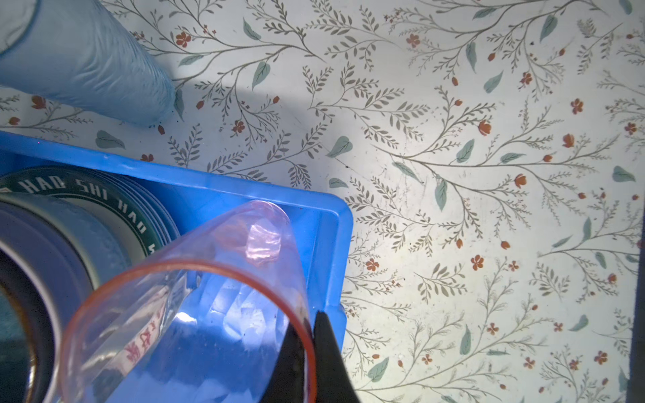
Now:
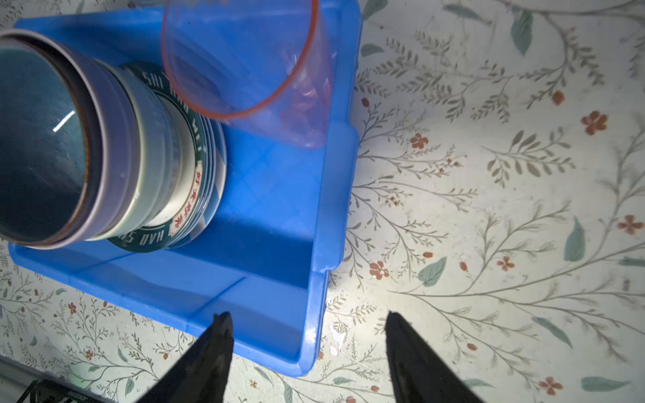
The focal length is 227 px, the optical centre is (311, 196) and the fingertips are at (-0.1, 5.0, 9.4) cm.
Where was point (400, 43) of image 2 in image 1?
[361, 183]
